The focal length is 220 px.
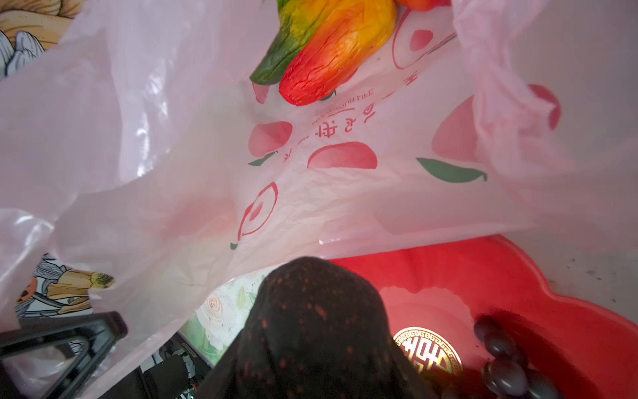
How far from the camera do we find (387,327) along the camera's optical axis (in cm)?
7.3

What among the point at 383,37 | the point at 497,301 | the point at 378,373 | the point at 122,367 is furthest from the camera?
the point at 383,37

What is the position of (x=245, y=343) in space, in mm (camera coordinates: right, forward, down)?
(-20, 67, 37)

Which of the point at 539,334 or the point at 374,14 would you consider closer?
the point at 539,334

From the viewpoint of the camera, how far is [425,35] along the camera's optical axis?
0.620ft

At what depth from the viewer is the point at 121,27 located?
2.47 inches

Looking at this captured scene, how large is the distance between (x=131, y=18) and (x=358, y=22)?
0.176m

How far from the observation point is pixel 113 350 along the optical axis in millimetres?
139

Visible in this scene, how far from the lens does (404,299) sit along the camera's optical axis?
209mm

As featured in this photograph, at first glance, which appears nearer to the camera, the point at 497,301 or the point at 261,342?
the point at 261,342

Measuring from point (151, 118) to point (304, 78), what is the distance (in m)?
0.170

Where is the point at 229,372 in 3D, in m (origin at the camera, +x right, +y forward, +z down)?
(-0.026, 0.069, 0.046)

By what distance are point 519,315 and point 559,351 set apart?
0.085 ft

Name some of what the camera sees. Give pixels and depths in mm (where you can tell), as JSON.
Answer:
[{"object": "mango", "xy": [328, 52], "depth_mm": 196}, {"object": "black avocado", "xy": [311, 328]}]

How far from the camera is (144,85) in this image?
0.068 meters

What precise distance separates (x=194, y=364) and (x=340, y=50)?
0.483m

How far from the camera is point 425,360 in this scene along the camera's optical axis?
0.660 ft

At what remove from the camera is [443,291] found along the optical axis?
7.48 inches
